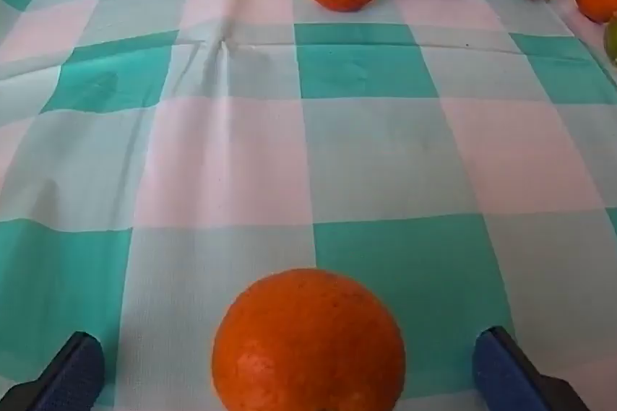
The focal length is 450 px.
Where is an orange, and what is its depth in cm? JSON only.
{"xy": [308, 360], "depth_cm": 8.6}
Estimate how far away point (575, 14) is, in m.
0.223
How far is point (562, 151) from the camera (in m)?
0.156
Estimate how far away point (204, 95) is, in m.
0.171
